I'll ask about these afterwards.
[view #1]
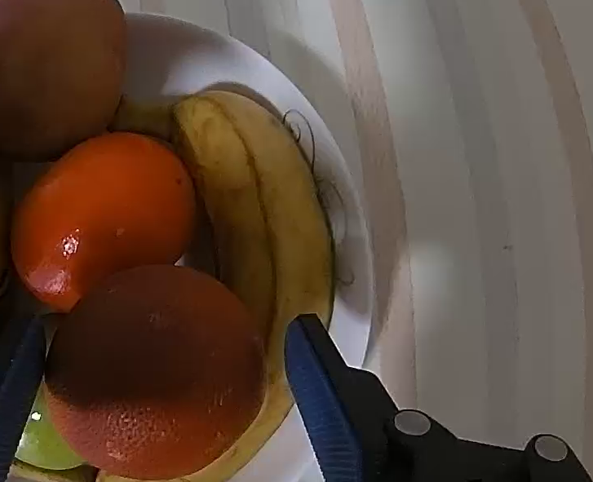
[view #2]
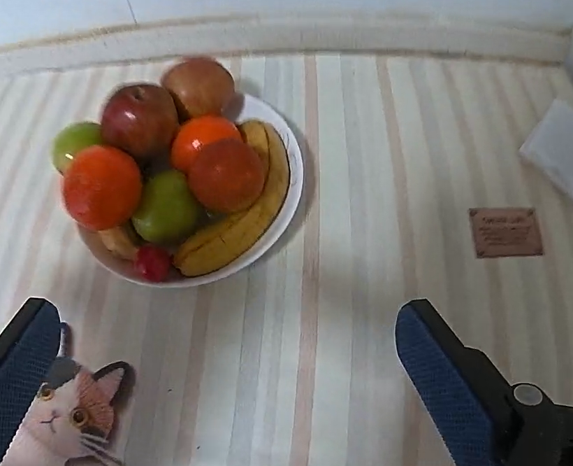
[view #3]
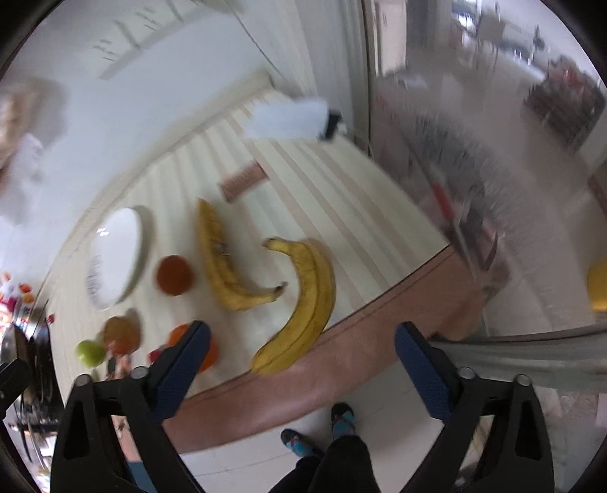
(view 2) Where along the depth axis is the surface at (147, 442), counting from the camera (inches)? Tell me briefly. The depth is 11.6 inches.
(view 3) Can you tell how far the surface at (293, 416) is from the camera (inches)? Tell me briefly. 9.0 inches.
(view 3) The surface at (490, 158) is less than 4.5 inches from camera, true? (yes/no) No.
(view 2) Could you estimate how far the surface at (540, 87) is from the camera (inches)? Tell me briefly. Depth: 17.5 inches.
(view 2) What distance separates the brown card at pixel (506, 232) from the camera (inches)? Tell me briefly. Roughly 14.4 inches.
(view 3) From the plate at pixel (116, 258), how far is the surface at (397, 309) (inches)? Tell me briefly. It's about 20.0 inches.
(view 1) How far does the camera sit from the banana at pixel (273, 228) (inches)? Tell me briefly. Around 5.6 inches.
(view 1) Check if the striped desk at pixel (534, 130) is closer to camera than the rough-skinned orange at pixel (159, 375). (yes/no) No.
